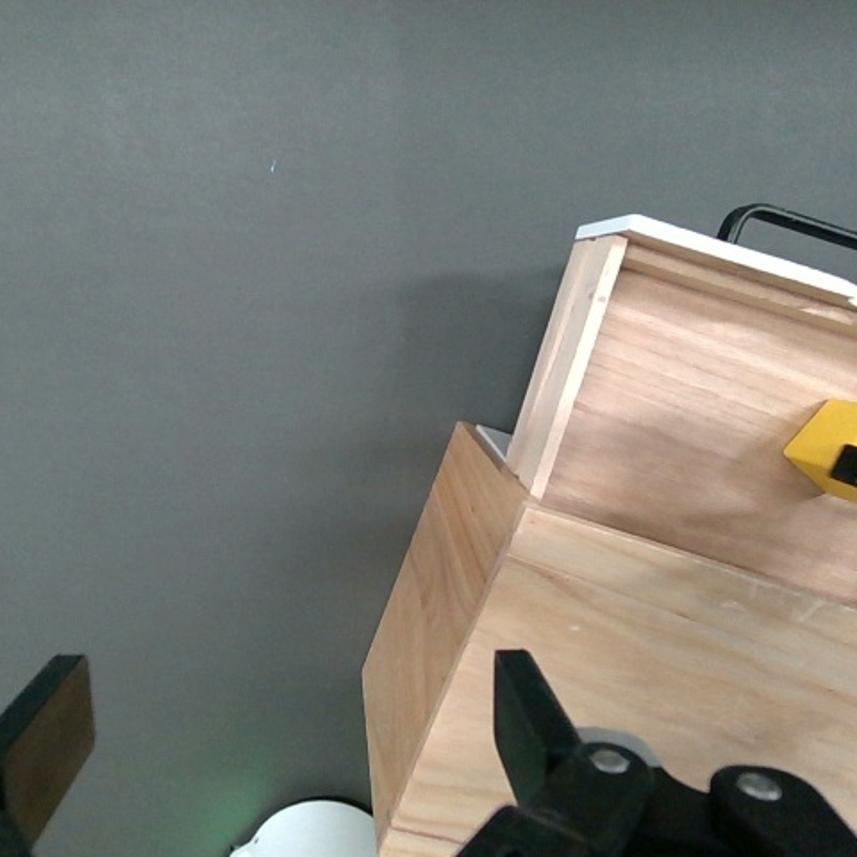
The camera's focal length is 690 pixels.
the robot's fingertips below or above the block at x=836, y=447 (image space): below
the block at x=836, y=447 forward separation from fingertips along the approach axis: 27 centimetres
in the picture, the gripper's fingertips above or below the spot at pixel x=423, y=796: above
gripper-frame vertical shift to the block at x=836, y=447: up: 3 centimetres
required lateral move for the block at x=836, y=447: right
